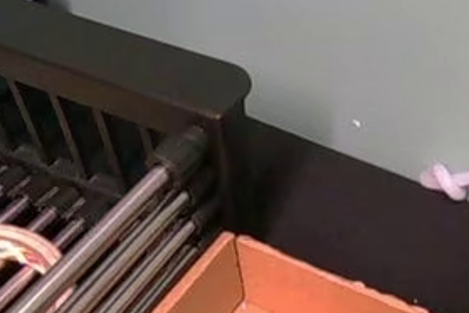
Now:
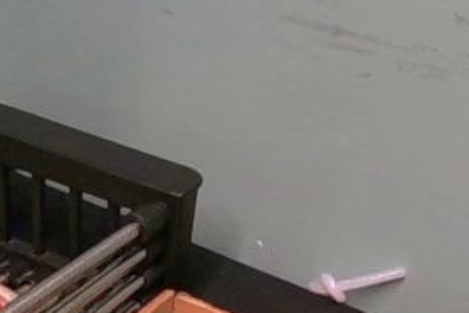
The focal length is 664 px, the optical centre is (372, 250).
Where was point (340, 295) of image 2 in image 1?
[458, 192]
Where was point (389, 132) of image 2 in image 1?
out of view
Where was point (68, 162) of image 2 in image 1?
[83, 77]
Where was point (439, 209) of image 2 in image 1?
out of view
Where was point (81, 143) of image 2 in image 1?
[95, 43]
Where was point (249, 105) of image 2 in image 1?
out of view
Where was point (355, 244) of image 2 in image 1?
out of view
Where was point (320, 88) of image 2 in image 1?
out of view
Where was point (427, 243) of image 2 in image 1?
out of view
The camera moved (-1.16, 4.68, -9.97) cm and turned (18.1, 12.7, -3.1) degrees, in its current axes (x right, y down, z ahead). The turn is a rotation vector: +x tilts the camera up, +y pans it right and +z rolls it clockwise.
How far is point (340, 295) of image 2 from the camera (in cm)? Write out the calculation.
Match in image 1: (458, 192)
Lens distortion: small
With the camera's turn undone = (458, 192) rotated by (-18.1, -12.7, 3.1) degrees = (306, 406)
Shift in y = 406 - 295 = 111 px
Pixels from centre = 406 - 250 = 156 px
Depth = (focal length * move down - pixels from centre * move ahead) / shift = (664 * 4.68 - 156 * (-9.97)) / 111 = (3107.52 - (-1555.32)) / 111 = 4662.84 / 111 = 42.0 cm
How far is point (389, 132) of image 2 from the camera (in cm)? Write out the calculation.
Match in image 1: out of view, so can't triangulate
Depth ≈ 38.2 cm
